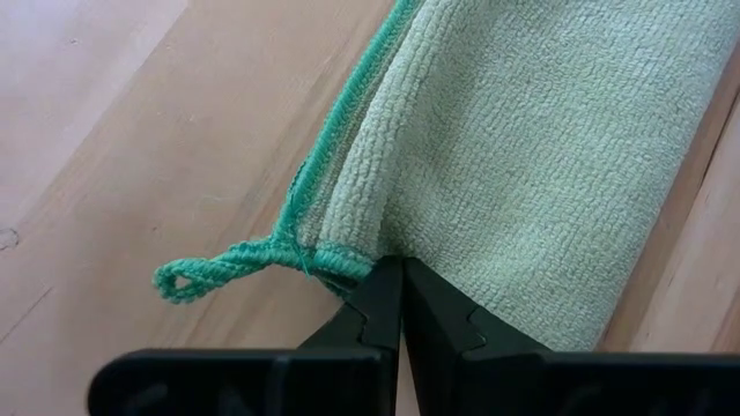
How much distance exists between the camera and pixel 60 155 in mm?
103

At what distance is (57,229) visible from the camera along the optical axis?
10.1cm

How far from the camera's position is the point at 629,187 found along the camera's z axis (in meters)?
0.11

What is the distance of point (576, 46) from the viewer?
11.8 centimetres

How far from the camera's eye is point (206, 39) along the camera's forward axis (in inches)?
4.35

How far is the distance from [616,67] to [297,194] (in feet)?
0.35

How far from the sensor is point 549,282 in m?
0.11

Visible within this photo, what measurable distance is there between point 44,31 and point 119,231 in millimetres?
61

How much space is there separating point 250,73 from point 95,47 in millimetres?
44

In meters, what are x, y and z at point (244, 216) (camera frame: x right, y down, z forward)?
(-0.037, 0.001, 0.107)

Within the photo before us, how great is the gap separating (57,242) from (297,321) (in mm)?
69

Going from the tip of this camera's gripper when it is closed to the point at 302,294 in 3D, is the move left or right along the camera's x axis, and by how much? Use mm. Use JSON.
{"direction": "left", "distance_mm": 30}

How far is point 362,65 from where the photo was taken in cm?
10.8

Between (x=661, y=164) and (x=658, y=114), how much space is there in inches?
0.62

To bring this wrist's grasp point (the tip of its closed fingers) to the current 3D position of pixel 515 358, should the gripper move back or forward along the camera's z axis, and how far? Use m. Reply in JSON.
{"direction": "back", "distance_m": 0.068}

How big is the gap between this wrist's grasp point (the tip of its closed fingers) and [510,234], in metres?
0.03

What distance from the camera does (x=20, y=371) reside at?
9.7 cm

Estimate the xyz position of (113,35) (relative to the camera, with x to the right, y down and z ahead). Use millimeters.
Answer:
(-75, -51, 107)

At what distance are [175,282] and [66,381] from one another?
3.9cm

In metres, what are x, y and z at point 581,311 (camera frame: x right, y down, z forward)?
(0.061, 0.029, 0.109)

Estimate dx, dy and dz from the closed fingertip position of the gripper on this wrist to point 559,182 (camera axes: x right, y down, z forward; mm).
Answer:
(46, -28, 3)

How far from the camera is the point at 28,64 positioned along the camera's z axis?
0.10 m
